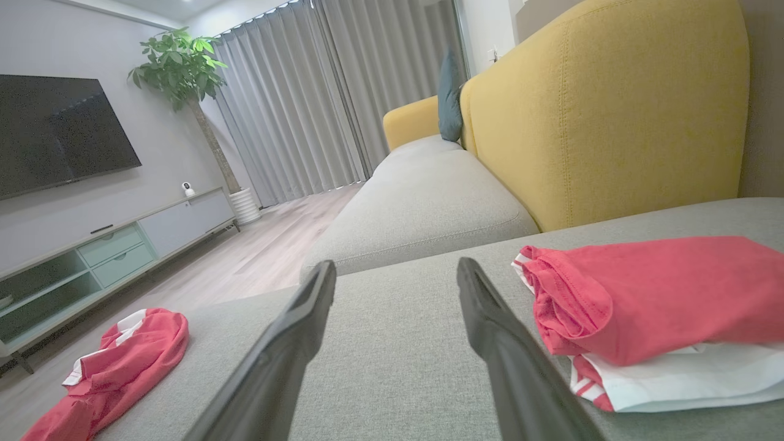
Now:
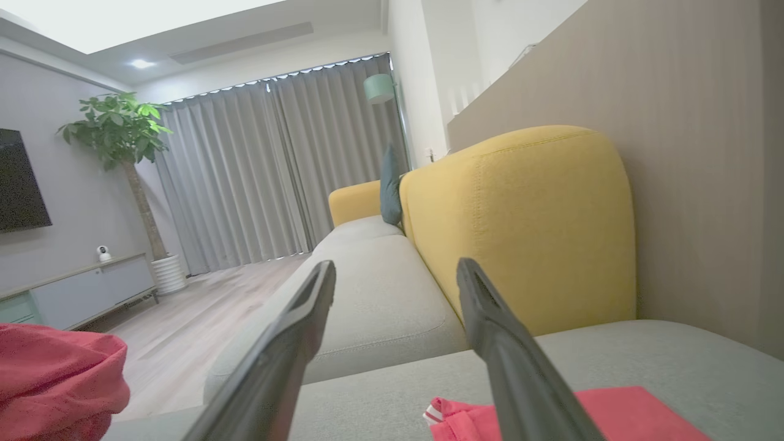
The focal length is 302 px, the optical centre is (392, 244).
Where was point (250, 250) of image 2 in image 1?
[311, 182]
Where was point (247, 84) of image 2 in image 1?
[290, 3]
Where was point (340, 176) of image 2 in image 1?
[392, 96]
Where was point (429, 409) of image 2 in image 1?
[517, 258]
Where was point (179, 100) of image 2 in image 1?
[227, 31]
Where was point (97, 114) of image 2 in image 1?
[157, 55]
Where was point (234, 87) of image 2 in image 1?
[277, 8]
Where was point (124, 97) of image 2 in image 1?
[178, 33]
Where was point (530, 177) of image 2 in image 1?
[628, 39]
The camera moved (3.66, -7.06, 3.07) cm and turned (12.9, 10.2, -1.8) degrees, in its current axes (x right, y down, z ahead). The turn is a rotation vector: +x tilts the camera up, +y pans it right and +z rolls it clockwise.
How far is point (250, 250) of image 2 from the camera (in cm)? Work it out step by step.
Match in image 1: (311, 182)
Lens distortion: small
Corrected for the turn = (311, 182) rotated by (-12.9, -10.2, 1.8) degrees = (253, 246)
Disparity in y = 246 - 250 = -4 px, too small to triangulate
Depth: about 377.3 cm
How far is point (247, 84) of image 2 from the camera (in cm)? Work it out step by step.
Match in image 1: (290, 3)
Lens distortion: small
Corrected for the turn = (290, 3) rotated by (-12.9, -10.2, 1.8) degrees = (252, 83)
Disparity in x = 252 - 247 = 5 px, too small to triangulate
Depth: about 345.6 cm
